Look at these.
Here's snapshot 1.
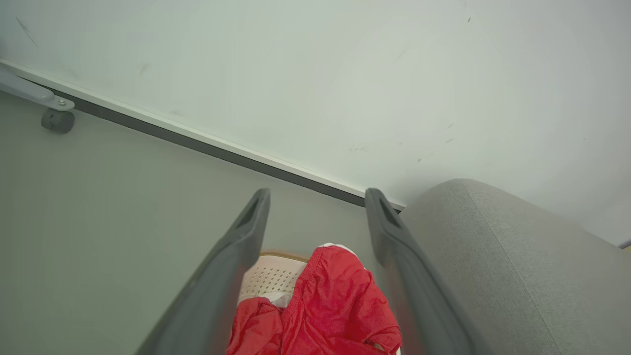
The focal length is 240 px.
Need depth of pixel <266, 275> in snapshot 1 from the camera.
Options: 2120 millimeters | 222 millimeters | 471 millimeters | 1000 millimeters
471 millimeters

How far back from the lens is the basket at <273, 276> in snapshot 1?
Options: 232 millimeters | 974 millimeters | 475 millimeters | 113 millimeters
475 millimeters

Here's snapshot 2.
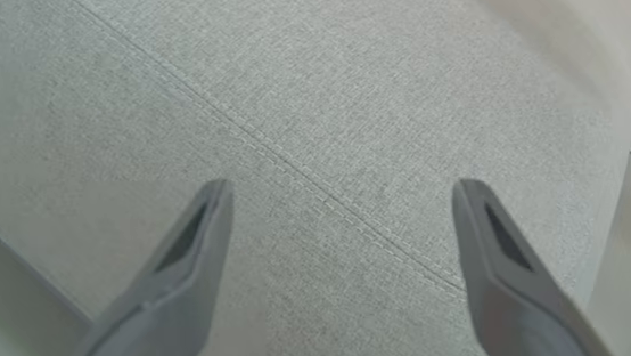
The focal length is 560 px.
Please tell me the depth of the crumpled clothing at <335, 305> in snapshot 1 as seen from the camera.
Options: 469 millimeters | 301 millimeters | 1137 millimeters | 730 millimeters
469 millimeters

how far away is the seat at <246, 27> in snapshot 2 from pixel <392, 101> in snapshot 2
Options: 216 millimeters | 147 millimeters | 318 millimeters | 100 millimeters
100 millimeters

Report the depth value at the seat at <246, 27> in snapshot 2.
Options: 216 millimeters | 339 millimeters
339 millimeters

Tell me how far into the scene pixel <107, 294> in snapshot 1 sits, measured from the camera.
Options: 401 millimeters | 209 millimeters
401 millimeters

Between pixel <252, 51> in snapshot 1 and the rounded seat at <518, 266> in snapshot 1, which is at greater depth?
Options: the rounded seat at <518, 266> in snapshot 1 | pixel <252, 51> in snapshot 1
pixel <252, 51> in snapshot 1

